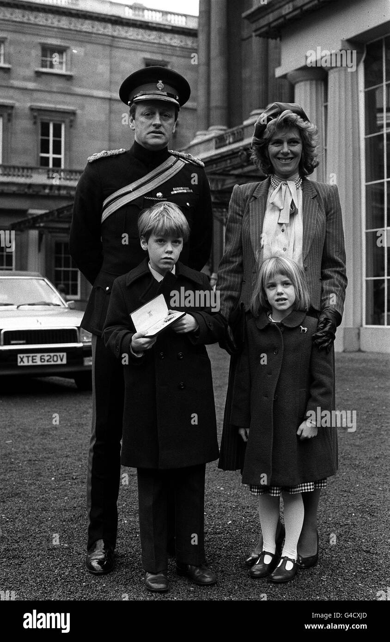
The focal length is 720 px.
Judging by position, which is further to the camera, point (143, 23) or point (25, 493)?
point (143, 23)

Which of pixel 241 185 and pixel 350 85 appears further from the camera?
pixel 350 85

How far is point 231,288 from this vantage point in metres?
3.56

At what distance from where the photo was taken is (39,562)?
3.49 meters

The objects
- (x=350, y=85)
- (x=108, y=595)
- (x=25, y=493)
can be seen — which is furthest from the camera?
(x=350, y=85)

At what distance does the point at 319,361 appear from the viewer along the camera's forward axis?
3.28 meters

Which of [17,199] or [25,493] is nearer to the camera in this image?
[25,493]

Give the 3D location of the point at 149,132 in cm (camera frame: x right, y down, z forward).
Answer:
(-22, -90, 342)

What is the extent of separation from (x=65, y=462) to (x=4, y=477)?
59 centimetres

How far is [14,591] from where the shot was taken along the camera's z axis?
3.11 metres

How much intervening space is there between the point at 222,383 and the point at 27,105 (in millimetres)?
27314

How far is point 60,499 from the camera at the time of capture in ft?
15.3

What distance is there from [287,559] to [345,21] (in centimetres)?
1347

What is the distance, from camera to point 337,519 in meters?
4.16

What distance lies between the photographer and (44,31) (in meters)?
34.2

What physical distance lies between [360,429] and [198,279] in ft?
13.2

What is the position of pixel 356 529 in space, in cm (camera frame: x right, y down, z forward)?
(90, 115, 398)

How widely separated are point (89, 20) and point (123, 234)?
3490 cm

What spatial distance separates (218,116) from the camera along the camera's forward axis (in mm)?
31547

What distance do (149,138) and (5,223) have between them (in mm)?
30471

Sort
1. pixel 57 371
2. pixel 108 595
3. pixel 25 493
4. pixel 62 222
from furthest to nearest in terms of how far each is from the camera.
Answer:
pixel 62 222 > pixel 57 371 > pixel 25 493 > pixel 108 595

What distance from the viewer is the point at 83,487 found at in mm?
4938

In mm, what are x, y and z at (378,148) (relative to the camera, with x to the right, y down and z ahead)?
(3747, -3520, 14648)
